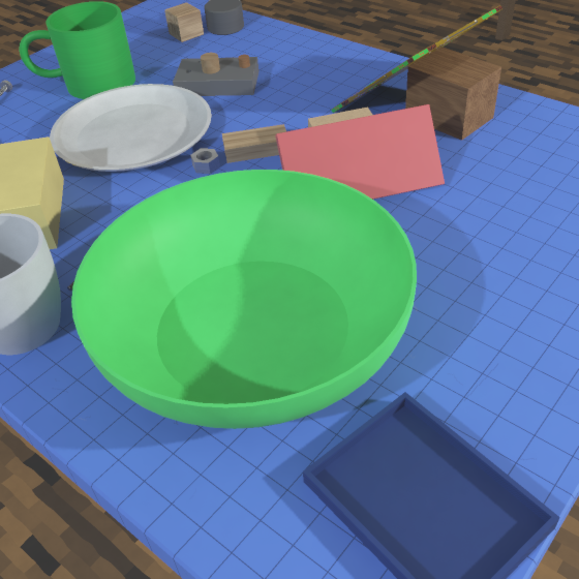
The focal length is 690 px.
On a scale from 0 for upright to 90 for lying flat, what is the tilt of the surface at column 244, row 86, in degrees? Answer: 0°.
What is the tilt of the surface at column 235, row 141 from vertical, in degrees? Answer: 90°.
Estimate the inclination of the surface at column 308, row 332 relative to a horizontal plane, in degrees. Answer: 0°.
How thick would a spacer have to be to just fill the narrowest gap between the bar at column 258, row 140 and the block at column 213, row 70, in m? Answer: 0.103 metres.
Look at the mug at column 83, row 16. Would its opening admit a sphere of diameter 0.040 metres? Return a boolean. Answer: True
